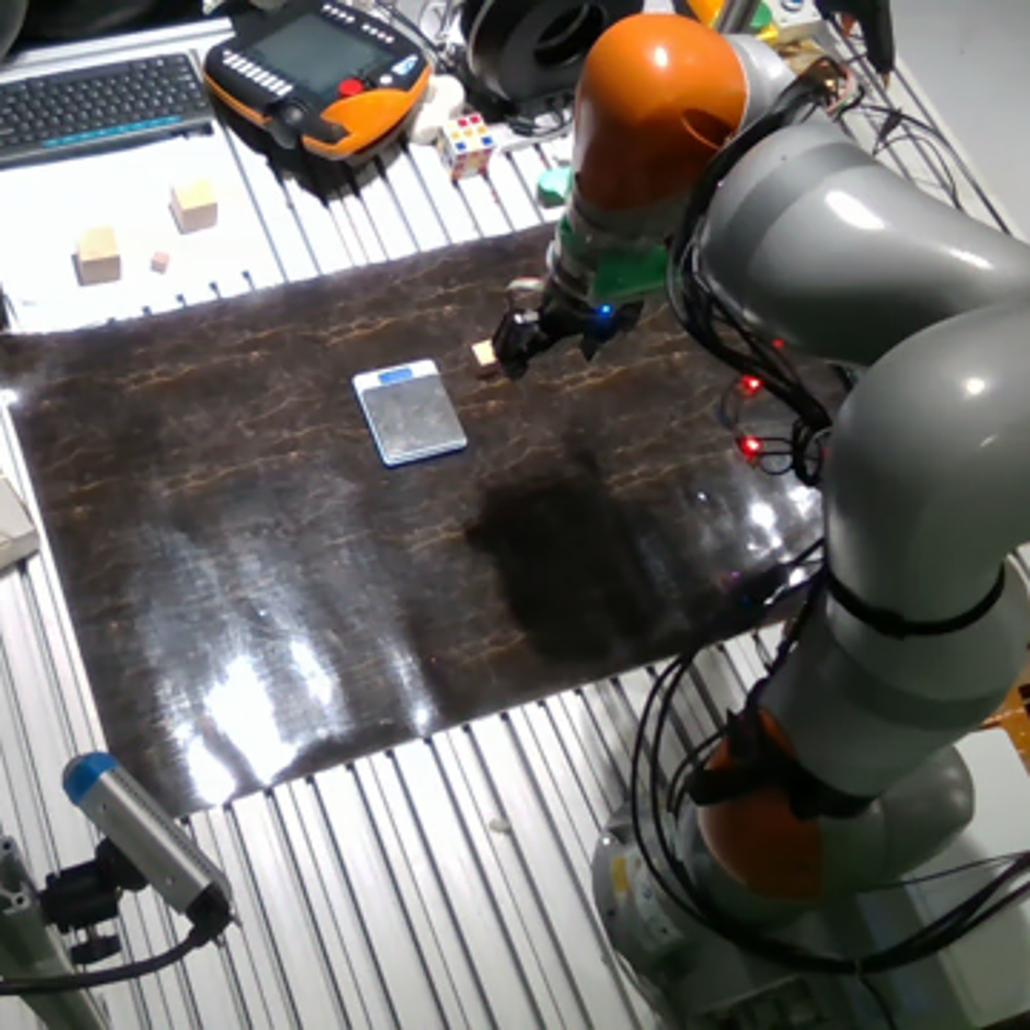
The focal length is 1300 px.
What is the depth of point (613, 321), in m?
1.311
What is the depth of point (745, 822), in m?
0.958
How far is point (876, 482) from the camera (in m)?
0.731
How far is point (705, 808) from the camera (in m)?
0.990
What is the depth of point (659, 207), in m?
1.043
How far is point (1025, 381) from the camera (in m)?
0.705
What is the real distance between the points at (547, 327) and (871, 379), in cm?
52.4
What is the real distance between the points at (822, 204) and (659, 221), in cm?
24.2
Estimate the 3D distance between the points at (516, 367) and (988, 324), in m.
0.601
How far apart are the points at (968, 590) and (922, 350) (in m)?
0.146
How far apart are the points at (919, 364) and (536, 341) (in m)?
0.565
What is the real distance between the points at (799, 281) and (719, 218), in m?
0.082
